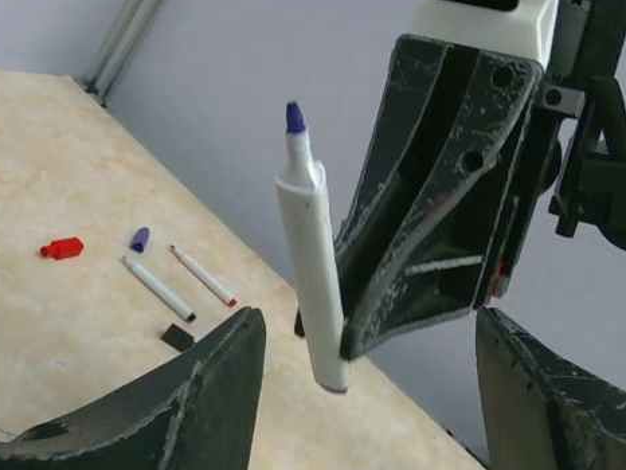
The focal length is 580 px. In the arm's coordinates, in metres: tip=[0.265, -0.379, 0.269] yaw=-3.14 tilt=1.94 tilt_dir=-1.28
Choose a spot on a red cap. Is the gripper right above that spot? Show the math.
Red cap: at (62, 247)
Going straight down, the gripper lands: below the picture
Gap right in the picture ≈ -0.138 m
Gap up in the picture ≈ 0.300 m
Picture right, in the arm's axes = (cos(yaw), sin(yaw)) = (cos(-3.14), sin(-3.14)) = (-1.000, -0.002)
Picture up, in the arm's axes = (-sin(yaw), cos(yaw)) = (0.002, -1.000)
Move = gap right × picture right + gap up × picture up = -0.138 × (-1.000, -0.002) + 0.300 × (0.002, -1.000) = (0.139, -0.300) m
New position = tip + move = (0.265, -0.379) + (0.139, -0.300) = (0.404, -0.679) m
Distance to move = √(0.139² + (-0.300)²) = 0.331 m
Lined up (within 0.02 m)? 0.331 ≥ 0.02, so no
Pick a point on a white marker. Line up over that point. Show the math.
White marker: at (157, 286)
Going straight down, the gripper lands: below the picture
Gap right in the picture ≈ -0.058 m
Gap up in the picture ≈ 0.332 m
Picture right, in the arm's axes = (cos(yaw), sin(yaw)) = (cos(-3.14), sin(-3.14)) = (-1.000, -0.002)
Picture up, in the arm's axes = (-sin(yaw), cos(yaw)) = (0.002, -1.000)
Move = gap right × picture right + gap up × picture up = -0.058 × (-1.000, -0.002) + 0.332 × (0.002, -1.000) = (0.059, -0.332) m
New position = tip + move = (0.265, -0.379) + (0.059, -0.332) = (0.324, -0.711) m
Distance to move = √(0.059² + (-0.332)²) = 0.337 m
Lined up before the move (within 0.02 m)? 0.337 ≥ 0.02, so no
